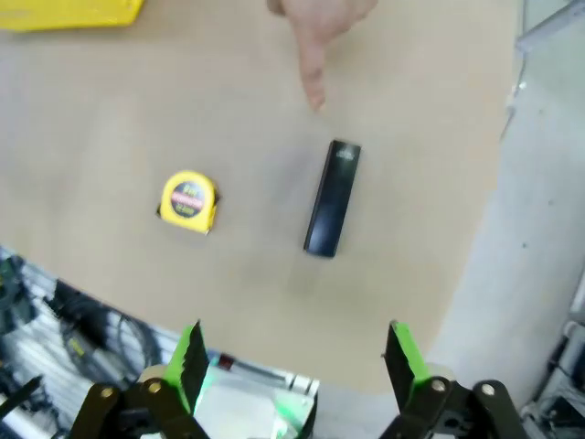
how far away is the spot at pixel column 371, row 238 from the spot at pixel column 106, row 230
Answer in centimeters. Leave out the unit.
32.1
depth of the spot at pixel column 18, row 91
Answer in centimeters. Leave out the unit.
36.2
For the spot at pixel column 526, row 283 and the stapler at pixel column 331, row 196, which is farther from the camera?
spot at pixel column 526, row 283
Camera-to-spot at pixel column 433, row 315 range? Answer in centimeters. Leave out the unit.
35.8
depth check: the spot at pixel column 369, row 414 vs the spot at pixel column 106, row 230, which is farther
spot at pixel column 369, row 414
